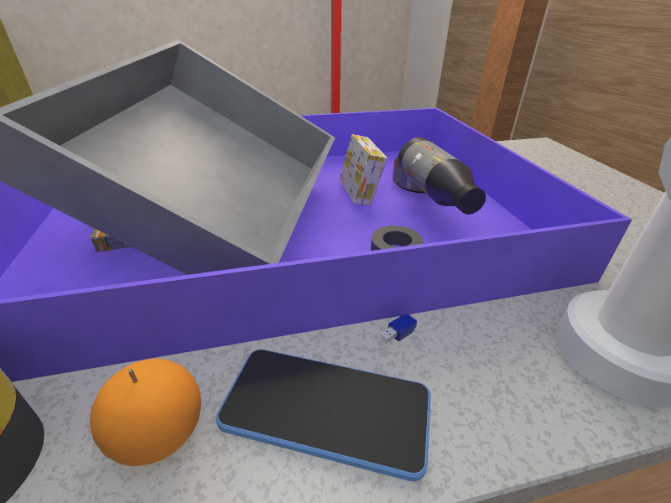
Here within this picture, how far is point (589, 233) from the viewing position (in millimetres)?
343

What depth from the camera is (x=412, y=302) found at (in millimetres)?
339

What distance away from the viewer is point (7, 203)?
1.328ft

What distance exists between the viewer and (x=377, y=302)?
0.328m

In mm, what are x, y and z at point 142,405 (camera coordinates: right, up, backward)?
(-108, -86, -210)

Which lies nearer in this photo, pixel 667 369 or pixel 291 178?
pixel 667 369

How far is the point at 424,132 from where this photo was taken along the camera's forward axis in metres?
0.680

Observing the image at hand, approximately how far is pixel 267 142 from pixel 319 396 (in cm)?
38.5

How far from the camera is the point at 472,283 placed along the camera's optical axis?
34.4 cm

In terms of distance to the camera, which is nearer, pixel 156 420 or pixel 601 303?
pixel 156 420

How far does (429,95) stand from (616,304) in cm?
254.7

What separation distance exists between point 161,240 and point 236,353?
114 mm

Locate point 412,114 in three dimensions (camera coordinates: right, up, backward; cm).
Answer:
(13.4, 23.9, -65.4)

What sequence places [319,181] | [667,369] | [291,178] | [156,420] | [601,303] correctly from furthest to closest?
[319,181] > [291,178] > [601,303] > [667,369] > [156,420]

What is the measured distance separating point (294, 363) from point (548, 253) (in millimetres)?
249

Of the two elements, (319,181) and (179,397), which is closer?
(179,397)

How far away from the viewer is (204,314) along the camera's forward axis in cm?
29.1

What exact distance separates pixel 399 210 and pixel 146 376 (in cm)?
36.7

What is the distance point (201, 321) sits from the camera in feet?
0.964

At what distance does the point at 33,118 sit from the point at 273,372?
0.923 ft

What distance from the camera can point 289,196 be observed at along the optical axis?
48.3 centimetres

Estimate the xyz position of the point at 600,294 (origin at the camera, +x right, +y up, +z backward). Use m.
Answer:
(0.226, -0.037, -0.320)

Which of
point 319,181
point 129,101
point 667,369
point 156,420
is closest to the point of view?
point 156,420
